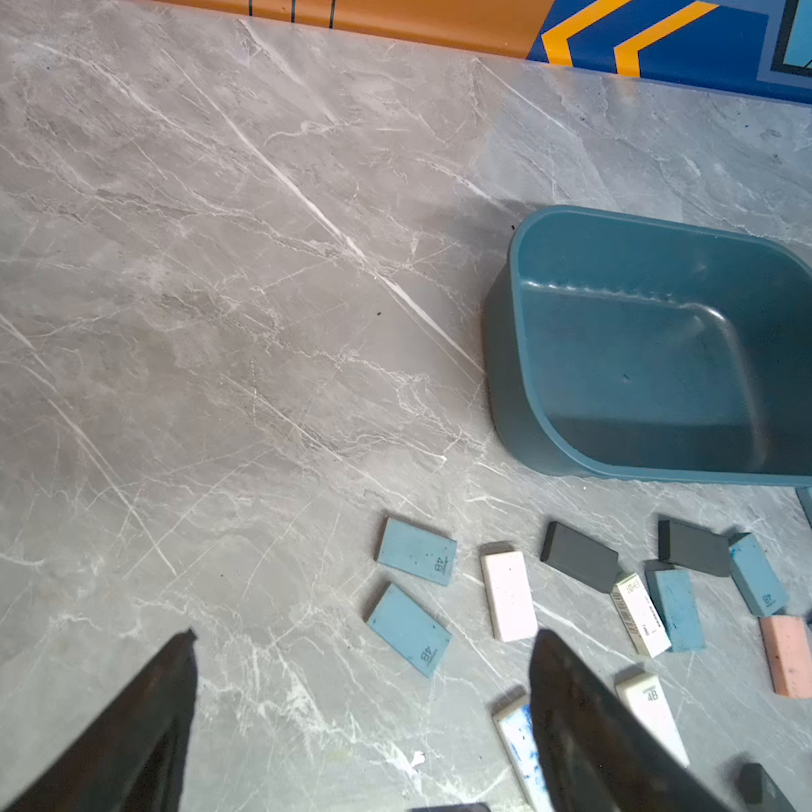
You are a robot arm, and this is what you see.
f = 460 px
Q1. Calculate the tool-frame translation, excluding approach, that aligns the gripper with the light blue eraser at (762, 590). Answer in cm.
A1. right by 25.9 cm and down by 15.1 cm

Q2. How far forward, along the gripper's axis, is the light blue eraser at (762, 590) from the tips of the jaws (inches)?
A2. 5.9 in

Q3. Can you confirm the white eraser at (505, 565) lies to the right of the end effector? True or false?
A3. true

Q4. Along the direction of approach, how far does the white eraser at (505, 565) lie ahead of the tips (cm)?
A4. 13.7 cm

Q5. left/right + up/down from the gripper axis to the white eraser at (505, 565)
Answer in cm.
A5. right by 8.2 cm and down by 11.6 cm

